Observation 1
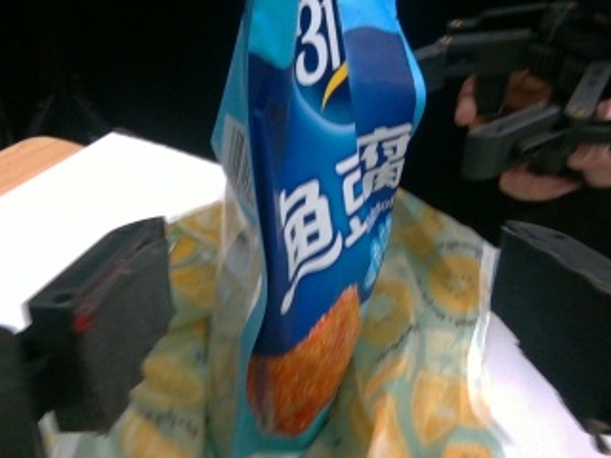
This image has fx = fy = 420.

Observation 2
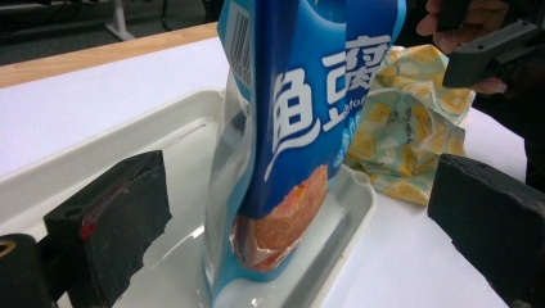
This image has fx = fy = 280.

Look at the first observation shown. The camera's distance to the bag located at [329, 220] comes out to 15.5 cm.
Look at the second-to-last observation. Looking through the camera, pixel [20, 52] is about 114.2 cm away.
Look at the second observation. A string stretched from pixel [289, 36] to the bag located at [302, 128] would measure 4.1 cm.
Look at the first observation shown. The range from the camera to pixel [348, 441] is 18.2 cm.
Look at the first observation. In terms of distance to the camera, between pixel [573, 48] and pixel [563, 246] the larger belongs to pixel [573, 48].
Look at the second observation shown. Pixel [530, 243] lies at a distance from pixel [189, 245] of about 20.1 cm.
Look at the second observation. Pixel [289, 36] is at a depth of 9.7 cm.
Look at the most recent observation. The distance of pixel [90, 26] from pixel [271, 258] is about 203.1 cm.
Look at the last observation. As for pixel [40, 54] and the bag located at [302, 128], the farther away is pixel [40, 54].
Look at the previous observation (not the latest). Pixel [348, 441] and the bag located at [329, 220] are 10.1 cm apart.
